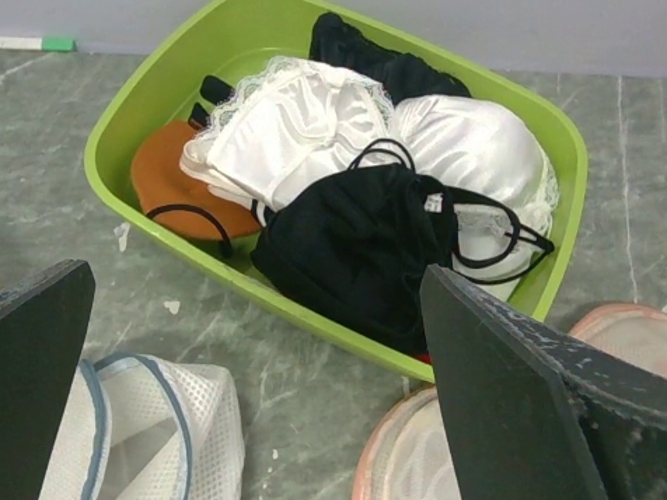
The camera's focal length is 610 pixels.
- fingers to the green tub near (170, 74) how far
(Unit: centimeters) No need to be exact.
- About 41 cm
